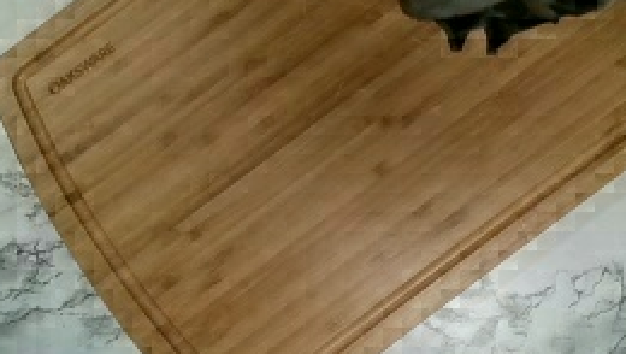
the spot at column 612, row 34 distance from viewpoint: 44.3 cm.
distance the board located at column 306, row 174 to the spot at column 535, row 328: 16.8 cm.
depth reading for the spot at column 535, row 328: 44.9 cm.
